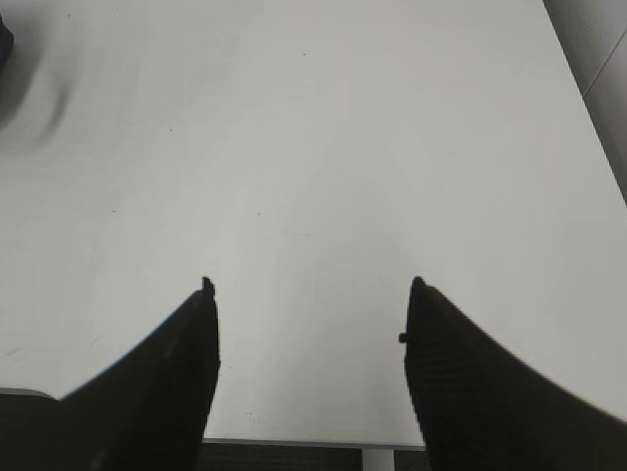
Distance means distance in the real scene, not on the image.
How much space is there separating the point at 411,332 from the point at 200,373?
0.161 ft

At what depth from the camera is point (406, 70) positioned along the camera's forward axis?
1.663ft

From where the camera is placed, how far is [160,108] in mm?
463

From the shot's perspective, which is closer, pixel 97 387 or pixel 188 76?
pixel 97 387

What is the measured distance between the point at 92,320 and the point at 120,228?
7.7 cm

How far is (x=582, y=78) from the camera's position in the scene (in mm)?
545

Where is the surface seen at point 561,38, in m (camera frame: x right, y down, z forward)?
(0.295, -0.234, 0.575)

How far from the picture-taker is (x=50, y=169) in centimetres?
41.9

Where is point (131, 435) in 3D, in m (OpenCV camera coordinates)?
(-0.024, 0.027, 0.068)

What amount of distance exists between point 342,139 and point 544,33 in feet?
0.959

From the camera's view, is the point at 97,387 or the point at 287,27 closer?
the point at 97,387

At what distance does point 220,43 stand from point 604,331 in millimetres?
445

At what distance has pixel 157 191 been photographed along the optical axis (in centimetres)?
41.2

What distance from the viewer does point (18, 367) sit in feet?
1.086

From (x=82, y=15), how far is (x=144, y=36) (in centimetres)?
7.9

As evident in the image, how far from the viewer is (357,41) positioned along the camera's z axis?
1.739 ft

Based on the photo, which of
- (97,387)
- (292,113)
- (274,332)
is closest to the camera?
(97,387)

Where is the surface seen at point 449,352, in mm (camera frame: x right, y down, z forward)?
(25, 22, 91)

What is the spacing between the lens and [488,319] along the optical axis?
0.364 m

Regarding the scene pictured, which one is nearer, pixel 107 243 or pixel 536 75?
pixel 107 243

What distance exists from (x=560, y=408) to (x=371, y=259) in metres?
0.315

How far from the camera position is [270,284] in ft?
1.218

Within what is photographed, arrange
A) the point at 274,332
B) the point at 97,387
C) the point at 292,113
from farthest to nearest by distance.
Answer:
the point at 292,113 → the point at 274,332 → the point at 97,387
